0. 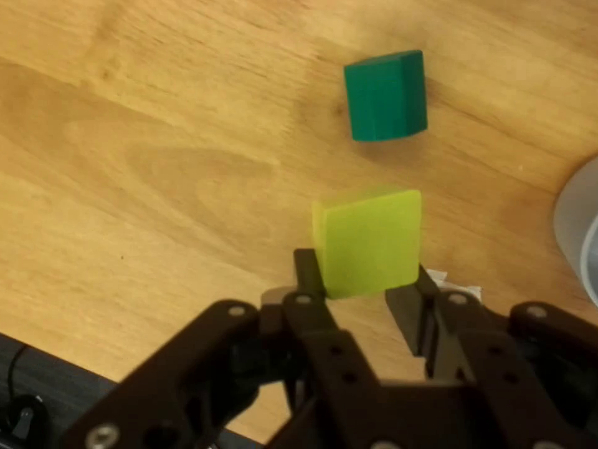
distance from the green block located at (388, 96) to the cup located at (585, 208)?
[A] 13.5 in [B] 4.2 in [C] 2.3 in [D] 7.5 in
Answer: B
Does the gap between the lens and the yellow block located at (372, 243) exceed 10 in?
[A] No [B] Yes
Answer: A
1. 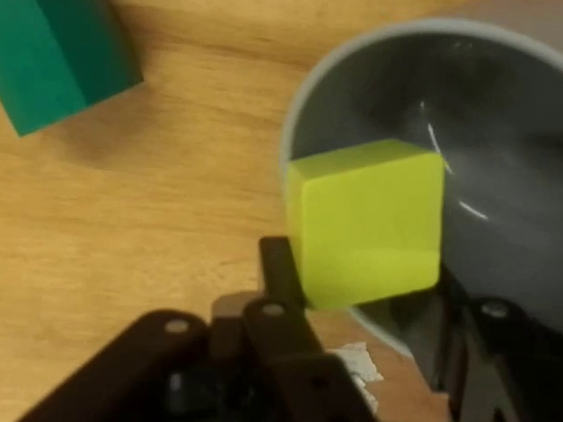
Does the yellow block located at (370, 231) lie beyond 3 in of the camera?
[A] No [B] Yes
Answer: B
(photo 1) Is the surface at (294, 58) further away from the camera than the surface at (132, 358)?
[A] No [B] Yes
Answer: B
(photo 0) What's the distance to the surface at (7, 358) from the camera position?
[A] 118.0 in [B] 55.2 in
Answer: B
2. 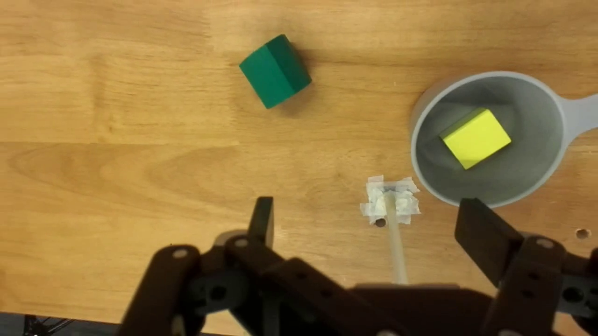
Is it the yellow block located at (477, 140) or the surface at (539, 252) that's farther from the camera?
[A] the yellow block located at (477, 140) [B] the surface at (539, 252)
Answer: A
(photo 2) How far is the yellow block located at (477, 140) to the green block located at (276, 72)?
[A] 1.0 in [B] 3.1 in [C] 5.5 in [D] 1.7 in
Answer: C
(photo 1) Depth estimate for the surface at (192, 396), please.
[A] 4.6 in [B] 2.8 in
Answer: A
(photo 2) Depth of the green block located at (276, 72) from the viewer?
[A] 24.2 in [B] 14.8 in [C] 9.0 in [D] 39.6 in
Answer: C
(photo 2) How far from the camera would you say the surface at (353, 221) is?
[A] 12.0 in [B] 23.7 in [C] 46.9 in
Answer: A
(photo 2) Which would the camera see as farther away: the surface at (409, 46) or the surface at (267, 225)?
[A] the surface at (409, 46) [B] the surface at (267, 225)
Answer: A
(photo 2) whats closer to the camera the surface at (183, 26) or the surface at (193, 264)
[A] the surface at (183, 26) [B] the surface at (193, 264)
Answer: B
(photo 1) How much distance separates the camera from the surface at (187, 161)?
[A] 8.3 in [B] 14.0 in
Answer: A
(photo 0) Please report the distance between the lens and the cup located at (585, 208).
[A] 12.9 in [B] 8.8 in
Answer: B
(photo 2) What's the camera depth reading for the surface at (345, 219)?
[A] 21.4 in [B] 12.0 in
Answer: B
